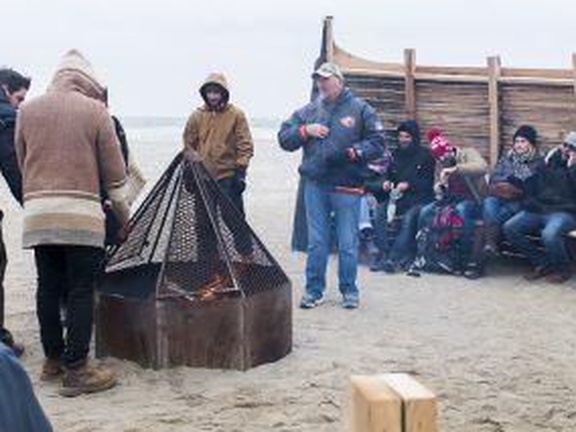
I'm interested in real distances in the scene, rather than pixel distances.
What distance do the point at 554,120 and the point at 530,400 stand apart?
5343mm

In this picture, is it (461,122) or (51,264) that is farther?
(461,122)

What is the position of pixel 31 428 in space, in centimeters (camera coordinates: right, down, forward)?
(-51, 42, 205)

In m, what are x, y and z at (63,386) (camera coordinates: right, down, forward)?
(-1.21, 0.92, 5.62)

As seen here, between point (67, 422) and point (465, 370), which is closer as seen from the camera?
point (67, 422)

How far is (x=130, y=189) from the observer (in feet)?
20.2

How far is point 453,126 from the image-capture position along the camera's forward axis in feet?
36.2

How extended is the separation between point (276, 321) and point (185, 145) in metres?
1.97

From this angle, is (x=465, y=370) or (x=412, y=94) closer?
(x=465, y=370)

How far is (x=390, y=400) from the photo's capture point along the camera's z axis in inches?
55.7

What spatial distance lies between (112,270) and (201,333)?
1.06 m

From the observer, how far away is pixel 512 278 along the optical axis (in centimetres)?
945

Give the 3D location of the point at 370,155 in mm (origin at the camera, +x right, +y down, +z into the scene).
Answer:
(603, -447, 7524)

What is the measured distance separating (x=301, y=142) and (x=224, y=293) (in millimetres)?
2025

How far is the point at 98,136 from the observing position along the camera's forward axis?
18.4ft

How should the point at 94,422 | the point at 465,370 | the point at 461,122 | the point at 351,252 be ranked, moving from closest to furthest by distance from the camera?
the point at 94,422
the point at 465,370
the point at 351,252
the point at 461,122

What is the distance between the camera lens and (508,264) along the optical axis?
1007 cm

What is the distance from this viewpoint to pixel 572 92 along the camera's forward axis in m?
10.1

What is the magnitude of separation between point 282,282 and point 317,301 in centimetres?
159

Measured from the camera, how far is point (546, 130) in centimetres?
1030

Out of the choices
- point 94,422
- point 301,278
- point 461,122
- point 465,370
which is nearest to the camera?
point 94,422

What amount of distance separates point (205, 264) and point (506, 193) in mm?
4060

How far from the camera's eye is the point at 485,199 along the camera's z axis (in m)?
9.82
